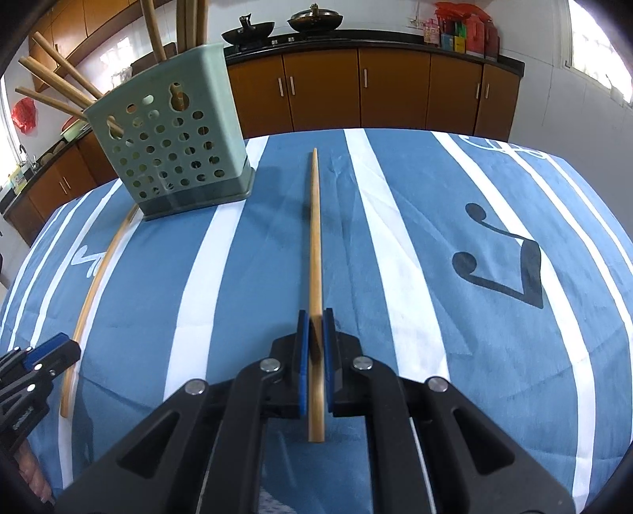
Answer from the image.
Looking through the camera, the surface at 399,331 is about 124 mm away.
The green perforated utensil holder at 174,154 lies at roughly 170 mm from the camera.
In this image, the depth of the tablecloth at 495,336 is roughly 112 mm.
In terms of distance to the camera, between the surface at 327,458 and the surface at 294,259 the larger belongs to the surface at 294,259.
